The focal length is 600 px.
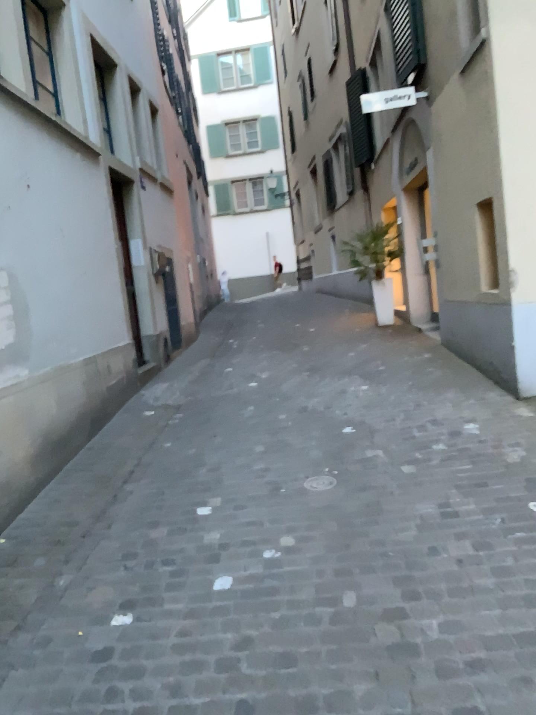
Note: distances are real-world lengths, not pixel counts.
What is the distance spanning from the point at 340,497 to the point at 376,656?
126 cm

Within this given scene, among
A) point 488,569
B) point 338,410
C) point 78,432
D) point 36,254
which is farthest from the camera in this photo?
point 338,410

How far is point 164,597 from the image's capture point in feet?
8.02

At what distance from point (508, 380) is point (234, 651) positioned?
3324 mm

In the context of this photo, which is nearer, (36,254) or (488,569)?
(488,569)

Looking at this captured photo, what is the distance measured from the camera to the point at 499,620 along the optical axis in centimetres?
210

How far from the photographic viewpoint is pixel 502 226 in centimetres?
435

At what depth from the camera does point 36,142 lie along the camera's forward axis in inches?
164

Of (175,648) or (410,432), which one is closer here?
(175,648)

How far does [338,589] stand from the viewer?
2.39 meters

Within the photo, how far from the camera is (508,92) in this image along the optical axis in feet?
14.3

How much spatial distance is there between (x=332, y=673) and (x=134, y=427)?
3.25 m

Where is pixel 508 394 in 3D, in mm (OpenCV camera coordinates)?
(1885, 345, 4664)

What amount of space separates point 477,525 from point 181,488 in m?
1.69

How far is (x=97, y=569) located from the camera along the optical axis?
273cm

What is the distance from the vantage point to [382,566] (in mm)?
2510

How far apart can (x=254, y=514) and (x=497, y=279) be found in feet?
8.92

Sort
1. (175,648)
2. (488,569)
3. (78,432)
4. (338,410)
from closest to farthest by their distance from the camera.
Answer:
(175,648) < (488,569) < (78,432) < (338,410)

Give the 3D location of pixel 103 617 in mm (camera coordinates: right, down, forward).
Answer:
(-645, 1055, 2354)

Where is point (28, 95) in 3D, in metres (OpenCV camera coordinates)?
(-1.59, -1.69, 3.96)

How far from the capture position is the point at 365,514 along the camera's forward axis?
3002 mm

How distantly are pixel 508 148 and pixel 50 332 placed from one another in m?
3.52

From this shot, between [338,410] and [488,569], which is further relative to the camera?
[338,410]
